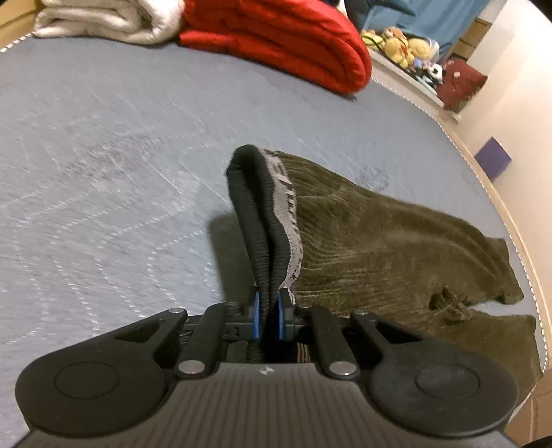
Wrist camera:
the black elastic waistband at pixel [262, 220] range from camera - 17.3cm.
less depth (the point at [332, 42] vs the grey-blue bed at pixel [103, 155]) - The grey-blue bed at pixel [103, 155].
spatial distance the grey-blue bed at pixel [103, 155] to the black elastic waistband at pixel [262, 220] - 23.3cm.
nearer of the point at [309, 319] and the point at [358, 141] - The point at [309, 319].
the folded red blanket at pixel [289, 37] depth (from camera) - 54.5cm.
